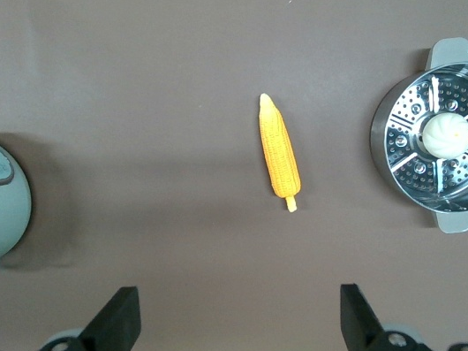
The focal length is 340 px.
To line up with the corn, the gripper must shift right.
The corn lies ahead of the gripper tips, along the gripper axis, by 41.9 cm.
